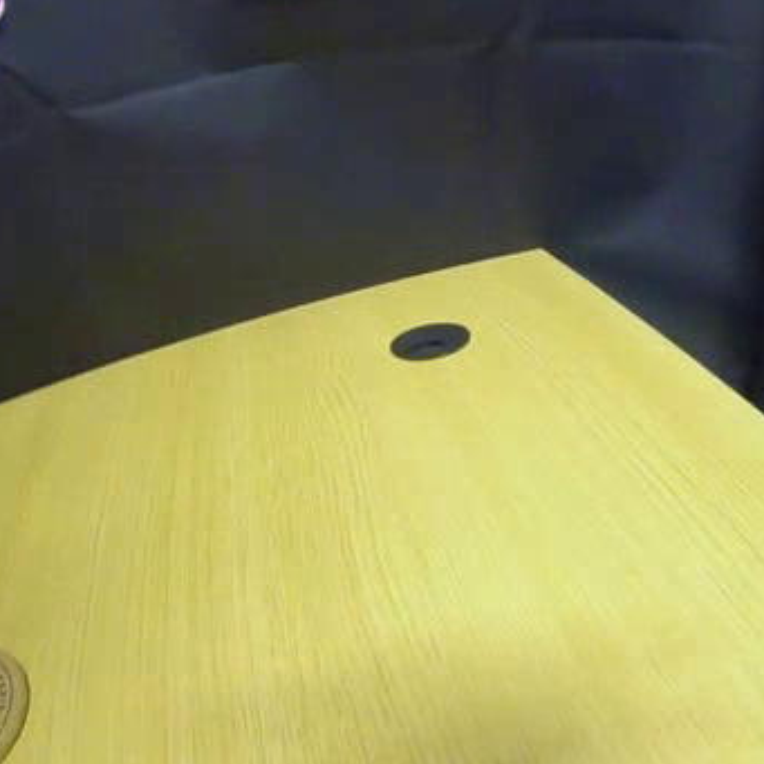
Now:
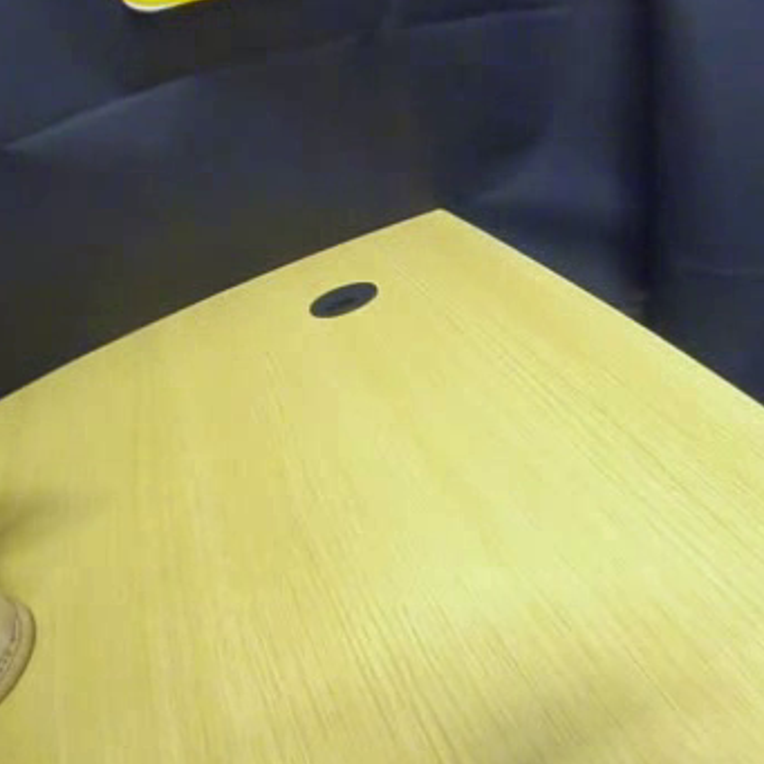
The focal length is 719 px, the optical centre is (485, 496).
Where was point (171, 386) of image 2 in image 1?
[219, 413]
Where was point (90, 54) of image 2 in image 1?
[183, 22]
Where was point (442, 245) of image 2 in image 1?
[539, 288]
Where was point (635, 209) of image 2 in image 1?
[754, 278]
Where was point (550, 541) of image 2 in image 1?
[670, 695]
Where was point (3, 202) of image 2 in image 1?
[60, 176]
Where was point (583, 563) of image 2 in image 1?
[709, 730]
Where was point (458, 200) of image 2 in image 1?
[562, 241]
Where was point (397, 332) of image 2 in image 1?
[481, 380]
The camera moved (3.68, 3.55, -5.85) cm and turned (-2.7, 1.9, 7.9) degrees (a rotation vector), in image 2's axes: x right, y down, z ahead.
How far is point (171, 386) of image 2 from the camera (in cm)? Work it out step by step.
Match in image 1: (219, 413)
Lens distortion: too large to triangulate
Estimated depth ~ 48.6 cm
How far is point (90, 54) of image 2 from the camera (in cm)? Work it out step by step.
Match in image 1: (183, 22)
Lens distortion: too large to triangulate
Estimated depth ~ 38.5 cm
